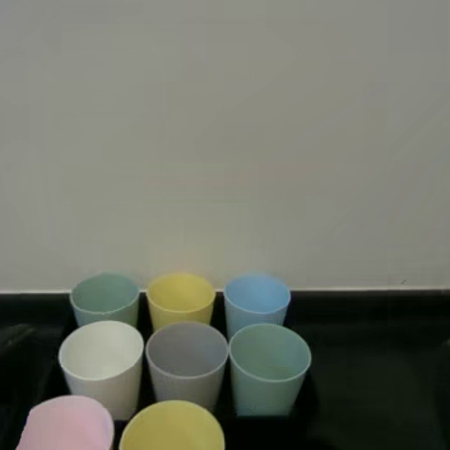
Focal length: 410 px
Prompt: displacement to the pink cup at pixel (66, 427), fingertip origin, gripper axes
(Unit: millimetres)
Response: 122 millimetres to the left, 199 millimetres down and 134 millimetres forward, relative to the hand.

